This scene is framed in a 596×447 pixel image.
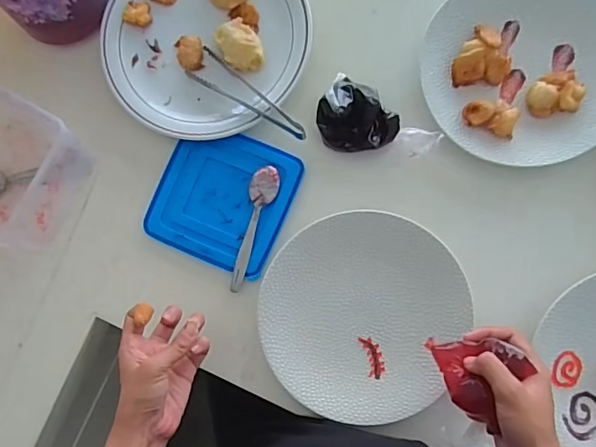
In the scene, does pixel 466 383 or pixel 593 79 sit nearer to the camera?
pixel 466 383

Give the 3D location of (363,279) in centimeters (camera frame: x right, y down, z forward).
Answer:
(6.5, 5.8, 50.1)

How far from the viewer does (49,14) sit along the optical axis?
0.512 m

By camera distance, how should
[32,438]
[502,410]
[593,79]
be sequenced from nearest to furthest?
[502,410], [32,438], [593,79]

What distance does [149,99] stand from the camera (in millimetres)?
542

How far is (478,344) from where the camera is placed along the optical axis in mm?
421

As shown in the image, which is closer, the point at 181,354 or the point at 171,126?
the point at 181,354

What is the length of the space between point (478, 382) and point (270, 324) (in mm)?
193

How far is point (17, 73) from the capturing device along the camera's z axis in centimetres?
56.3

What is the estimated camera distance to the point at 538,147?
51.3cm

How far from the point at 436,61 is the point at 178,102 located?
0.268 meters

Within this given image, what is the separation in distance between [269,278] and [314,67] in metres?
0.234

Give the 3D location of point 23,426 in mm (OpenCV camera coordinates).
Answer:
(-286, 211, 482)

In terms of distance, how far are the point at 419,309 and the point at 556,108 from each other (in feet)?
0.775

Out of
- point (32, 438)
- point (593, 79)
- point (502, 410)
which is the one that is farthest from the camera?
point (593, 79)

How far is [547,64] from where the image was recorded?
1.792 feet

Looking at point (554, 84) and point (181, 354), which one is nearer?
point (181, 354)

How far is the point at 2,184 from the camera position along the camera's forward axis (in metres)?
0.531

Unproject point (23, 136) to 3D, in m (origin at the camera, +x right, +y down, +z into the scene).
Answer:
(-0.308, -0.095, 0.559)

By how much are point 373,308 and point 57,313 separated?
0.329 m

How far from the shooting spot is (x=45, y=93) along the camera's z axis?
0.559m

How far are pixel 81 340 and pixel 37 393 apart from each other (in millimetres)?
71

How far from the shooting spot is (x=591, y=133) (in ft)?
1.678
